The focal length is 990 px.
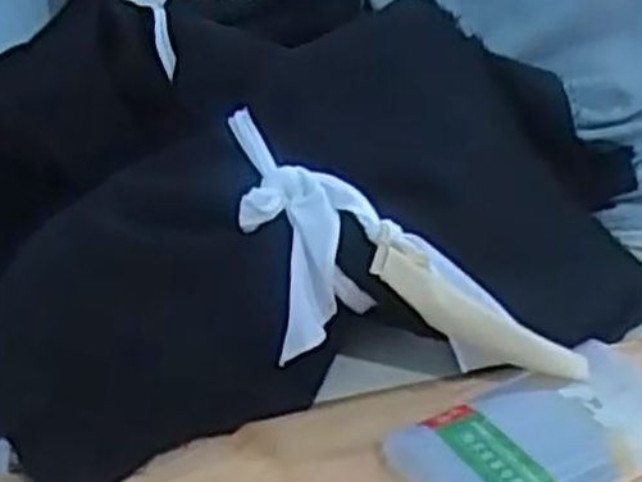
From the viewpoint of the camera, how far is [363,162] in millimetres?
737

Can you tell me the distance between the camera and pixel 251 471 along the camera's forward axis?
61.2 centimetres

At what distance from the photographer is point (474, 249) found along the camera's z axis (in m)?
0.679

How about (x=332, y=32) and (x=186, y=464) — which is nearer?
(x=186, y=464)

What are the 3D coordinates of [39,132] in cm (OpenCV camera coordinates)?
(-23.4, -8.9, 83.0)

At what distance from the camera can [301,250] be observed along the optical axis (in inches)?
24.74

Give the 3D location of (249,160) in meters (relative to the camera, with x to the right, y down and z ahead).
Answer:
(-0.049, -0.054, 0.677)

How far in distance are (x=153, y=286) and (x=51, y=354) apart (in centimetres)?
7.7

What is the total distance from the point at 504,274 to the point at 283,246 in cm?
15.8

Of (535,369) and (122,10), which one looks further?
(122,10)

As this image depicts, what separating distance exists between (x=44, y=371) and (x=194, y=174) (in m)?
0.164

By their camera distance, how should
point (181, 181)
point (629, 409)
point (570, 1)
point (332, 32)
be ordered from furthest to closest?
point (570, 1) → point (332, 32) → point (181, 181) → point (629, 409)

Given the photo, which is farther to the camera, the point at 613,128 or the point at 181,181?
the point at 613,128

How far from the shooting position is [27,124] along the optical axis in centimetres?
83.2

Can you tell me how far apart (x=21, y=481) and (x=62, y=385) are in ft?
0.219

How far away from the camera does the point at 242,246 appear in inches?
25.27

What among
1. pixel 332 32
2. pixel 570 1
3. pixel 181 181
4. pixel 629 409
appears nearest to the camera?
pixel 629 409

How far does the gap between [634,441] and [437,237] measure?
0.577 ft

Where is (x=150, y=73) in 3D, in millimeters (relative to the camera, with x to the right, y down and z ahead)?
(-136, -133, 803)

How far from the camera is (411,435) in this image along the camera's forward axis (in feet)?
1.950

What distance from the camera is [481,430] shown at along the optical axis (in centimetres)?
58.5

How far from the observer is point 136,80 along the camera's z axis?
0.800m

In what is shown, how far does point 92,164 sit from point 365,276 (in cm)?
29.0
